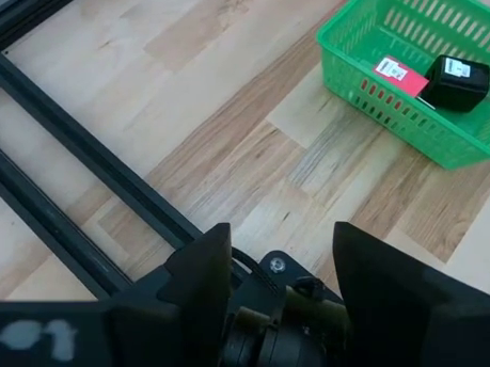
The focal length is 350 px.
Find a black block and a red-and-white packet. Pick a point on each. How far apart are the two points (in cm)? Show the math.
Black block: at (458, 81), depth: about 26.2 cm
Red-and-white packet: at (401, 74), depth: about 26.2 cm
Gap across the image: about 4.4 cm
Depth gap = 26.2 - 26.2 = 0.0 cm
Distance = sqrt(gap across the image^2 + depth gap^2) = sqrt(4.4^2 + 0.0^2) = 4.4 cm
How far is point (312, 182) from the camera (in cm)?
26.7
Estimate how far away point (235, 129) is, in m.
0.283
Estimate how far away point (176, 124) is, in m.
0.284
